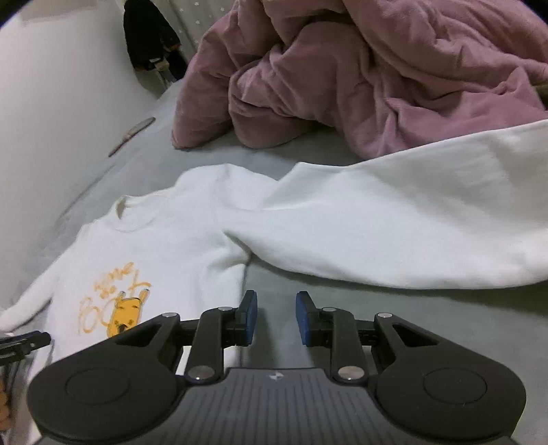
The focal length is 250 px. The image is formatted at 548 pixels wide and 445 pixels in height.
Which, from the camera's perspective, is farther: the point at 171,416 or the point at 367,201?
the point at 367,201

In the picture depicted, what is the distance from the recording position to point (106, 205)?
16.71 inches

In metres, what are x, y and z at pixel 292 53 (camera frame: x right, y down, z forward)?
(0.015, -0.164, 0.183)

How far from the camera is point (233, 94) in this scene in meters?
0.280

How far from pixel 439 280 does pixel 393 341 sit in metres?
0.093

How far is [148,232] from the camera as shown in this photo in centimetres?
28.8

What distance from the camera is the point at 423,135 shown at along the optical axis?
15.1 centimetres

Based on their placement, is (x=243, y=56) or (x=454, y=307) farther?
(x=243, y=56)

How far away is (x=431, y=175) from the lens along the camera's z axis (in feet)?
0.489

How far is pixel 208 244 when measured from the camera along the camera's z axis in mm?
226

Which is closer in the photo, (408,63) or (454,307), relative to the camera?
(454,307)

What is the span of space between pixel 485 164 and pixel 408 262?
0.085 meters

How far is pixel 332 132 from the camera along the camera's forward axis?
0.970 ft

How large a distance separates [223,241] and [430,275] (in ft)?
0.541

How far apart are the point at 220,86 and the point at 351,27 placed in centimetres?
21.4

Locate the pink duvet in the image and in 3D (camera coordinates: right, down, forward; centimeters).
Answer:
(377, 75), at (8.6, -13.7, 17.2)

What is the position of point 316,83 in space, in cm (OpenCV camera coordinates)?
(3.8, -14.3, 20.4)

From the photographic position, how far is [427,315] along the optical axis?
0.130m
